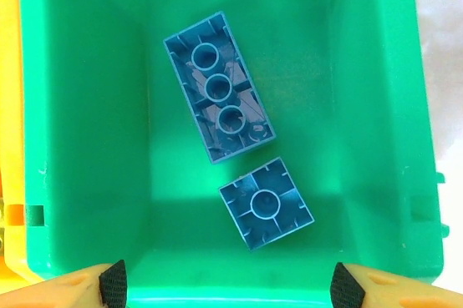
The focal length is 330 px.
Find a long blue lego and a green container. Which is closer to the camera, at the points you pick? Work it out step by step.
Long blue lego: pixel (219, 86), depth ≈ 15.3 cm
Green container: pixel (67, 120), depth ≈ 11.1 cm
Compare the depths: 11.1 < 15.3
Closer to the camera: green container
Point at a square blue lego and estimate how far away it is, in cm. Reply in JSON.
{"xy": [265, 203], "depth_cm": 14.8}
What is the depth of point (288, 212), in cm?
14.9
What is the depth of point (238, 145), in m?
0.156
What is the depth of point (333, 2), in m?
0.153
